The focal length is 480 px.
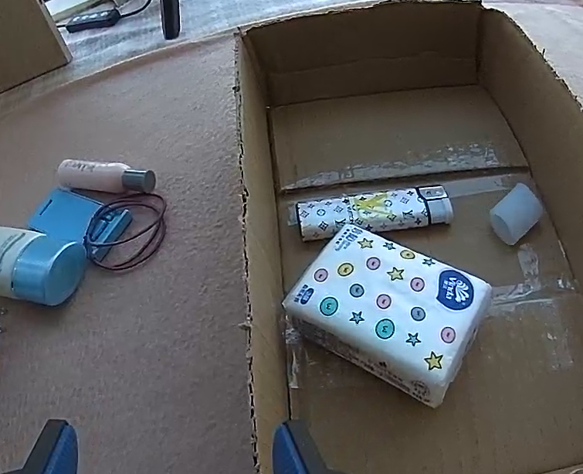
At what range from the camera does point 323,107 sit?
29.7cm

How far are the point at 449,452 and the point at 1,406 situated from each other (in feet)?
0.749

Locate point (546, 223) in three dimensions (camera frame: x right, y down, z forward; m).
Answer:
(0.138, -0.012, 0.230)

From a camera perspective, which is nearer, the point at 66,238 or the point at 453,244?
the point at 453,244

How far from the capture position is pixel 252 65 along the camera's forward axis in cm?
27.4

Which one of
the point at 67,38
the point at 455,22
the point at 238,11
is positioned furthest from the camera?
the point at 67,38

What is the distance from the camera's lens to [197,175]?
28.6cm

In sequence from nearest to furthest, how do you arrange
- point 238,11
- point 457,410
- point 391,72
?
point 457,410 → point 391,72 → point 238,11

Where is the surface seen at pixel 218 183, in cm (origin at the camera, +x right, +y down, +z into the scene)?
(-4.2, -3.2, 28.0)

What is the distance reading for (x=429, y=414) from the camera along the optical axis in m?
0.183

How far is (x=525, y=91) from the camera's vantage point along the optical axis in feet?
0.792

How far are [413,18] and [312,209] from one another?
140 mm

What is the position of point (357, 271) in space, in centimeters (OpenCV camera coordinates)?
(2.7, 1.3, 19.3)

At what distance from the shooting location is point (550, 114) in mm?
221

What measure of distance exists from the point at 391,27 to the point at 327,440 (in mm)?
230

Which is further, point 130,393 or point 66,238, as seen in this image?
point 66,238

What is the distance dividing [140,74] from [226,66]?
0.250ft

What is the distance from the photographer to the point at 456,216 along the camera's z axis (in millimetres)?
239

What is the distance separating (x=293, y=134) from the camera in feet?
0.934

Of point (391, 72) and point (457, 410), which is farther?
point (391, 72)

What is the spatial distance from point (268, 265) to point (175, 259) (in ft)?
0.246

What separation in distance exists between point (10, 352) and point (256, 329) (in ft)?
0.554

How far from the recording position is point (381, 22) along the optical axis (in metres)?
0.266
